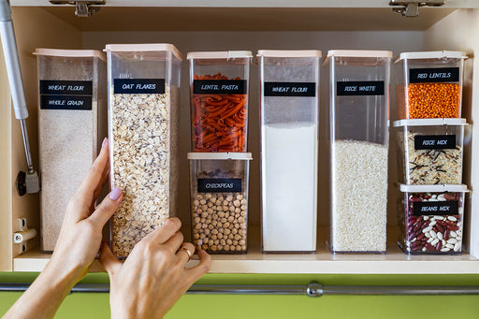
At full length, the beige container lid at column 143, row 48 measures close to 0.11 meters.
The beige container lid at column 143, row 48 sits 0.91 meters from the camera.
